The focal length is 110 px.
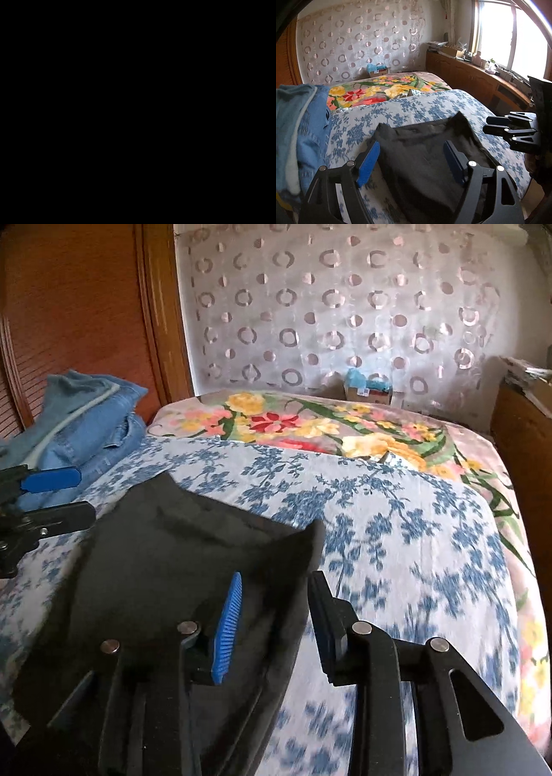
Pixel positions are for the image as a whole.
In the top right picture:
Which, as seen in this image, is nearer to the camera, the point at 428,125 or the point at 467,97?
the point at 428,125

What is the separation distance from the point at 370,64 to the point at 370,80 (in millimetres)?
695

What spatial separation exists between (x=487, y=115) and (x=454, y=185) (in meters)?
0.283

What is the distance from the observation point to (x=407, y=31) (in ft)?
4.475

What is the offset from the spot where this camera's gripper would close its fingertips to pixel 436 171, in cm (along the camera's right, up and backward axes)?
(4.1, -5.6, -2.6)

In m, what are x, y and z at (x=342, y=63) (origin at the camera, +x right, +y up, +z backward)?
(-1.094, 0.848, -1.276)

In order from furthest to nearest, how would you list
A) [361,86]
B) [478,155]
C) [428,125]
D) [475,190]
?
[361,86], [428,125], [478,155], [475,190]

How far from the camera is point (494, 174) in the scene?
5.5 cm

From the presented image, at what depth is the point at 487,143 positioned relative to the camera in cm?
21.5

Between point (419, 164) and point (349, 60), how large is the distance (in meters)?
1.806

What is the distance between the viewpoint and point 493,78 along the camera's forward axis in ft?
2.901

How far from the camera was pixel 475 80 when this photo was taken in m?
1.126

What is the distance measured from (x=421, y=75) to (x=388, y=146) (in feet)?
3.957

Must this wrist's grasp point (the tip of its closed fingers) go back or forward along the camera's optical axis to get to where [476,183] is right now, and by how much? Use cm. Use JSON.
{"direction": "back", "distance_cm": 8.2}

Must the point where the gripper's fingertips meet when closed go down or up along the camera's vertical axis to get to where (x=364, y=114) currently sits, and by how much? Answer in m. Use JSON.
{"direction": "up", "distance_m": 0.040}

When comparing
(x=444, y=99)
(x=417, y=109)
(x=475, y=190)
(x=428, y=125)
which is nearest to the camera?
(x=475, y=190)

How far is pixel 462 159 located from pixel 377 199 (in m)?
0.143

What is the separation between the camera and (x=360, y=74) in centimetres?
155.6

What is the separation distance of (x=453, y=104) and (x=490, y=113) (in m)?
0.152

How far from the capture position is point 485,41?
106.7cm

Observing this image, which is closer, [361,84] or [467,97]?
[467,97]

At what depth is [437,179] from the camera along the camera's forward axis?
0.478 ft

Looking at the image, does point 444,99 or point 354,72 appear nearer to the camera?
point 444,99

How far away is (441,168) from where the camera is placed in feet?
0.531

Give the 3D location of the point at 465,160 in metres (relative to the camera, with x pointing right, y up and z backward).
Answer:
(0.044, -0.036, -0.074)

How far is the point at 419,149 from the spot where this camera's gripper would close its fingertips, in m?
0.065

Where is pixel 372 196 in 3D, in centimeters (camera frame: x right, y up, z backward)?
(-6.2, -12.8, -12.7)
